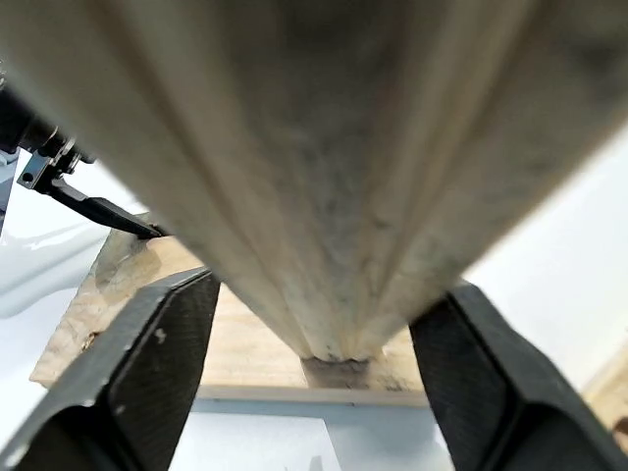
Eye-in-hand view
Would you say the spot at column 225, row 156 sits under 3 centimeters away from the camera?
Nope

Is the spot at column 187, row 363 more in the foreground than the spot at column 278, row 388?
Yep

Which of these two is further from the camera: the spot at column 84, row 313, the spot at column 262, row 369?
The spot at column 84, row 313

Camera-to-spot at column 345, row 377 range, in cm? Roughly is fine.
About 14 centimeters

